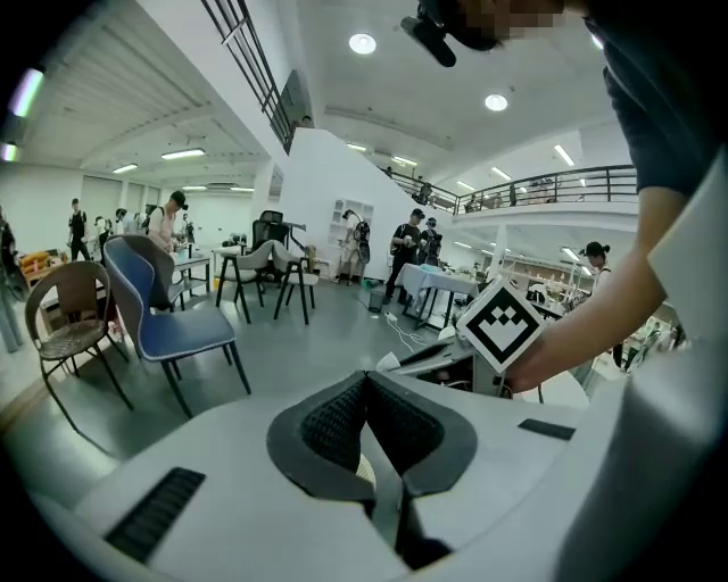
Prompt: Compute the depth of the point at (357, 136) in camera coordinates. Measure in m. Number only.
Response: 6.63

Prompt: Measure the point at (248, 275) to the point at (451, 184), straight line. Measure in m. Number only.
Response: 10.23

Prompt: Tell which is farther away: the point at (451, 184) or the point at (248, 275).
Response: point at (451, 184)

Prompt: How far is the point at (283, 146) from where the picture was taken? Measure in m. Number only.
Response: 3.56

Prompt: How far away does the point at (270, 351) sit from the point where this was shot? Measure in m. Number only.
Response: 1.23

Prompt: quick q: the point at (264, 275) farther from cam than the point at (377, 138)?
Response: No.

